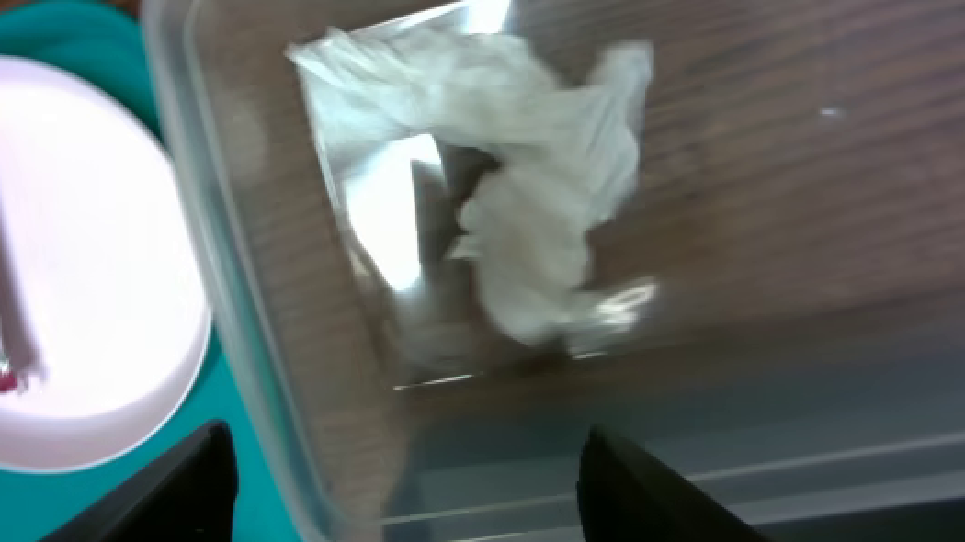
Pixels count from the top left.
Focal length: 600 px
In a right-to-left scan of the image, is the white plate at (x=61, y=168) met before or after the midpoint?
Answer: after
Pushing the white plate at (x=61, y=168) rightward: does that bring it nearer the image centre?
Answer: yes
